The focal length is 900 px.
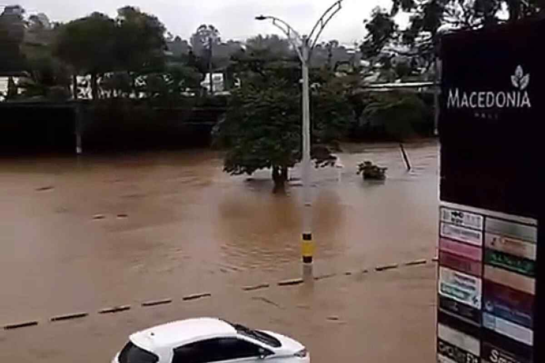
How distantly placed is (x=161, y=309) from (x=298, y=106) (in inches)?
847

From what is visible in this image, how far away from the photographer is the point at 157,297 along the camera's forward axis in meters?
18.1

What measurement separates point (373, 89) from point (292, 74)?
819 inches

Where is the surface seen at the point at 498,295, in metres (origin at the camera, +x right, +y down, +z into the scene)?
(1.92, 0.97, 7.61)

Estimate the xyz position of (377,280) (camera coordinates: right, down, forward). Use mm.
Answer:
(2286, 2152, 19625)

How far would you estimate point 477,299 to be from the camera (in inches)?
310

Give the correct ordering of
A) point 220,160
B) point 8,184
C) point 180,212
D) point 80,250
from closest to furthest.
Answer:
point 80,250 < point 180,212 < point 8,184 < point 220,160

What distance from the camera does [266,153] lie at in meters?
36.9

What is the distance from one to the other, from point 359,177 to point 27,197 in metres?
15.1

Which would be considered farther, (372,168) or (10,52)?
(10,52)

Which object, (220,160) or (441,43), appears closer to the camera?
(441,43)

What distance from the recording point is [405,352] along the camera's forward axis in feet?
46.2

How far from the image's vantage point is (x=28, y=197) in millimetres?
35000

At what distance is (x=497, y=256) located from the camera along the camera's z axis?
7594mm

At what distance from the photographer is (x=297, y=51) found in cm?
2259

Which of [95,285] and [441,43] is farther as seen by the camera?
[95,285]

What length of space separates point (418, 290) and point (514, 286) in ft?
36.7

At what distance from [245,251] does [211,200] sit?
10409 millimetres

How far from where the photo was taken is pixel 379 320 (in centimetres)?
1611

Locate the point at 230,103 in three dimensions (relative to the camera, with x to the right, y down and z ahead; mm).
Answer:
(-1826, -3376, 39062)

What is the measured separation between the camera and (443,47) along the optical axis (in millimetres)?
8070

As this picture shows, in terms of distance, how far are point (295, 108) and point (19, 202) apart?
11735 mm

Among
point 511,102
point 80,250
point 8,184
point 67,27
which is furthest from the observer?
point 67,27
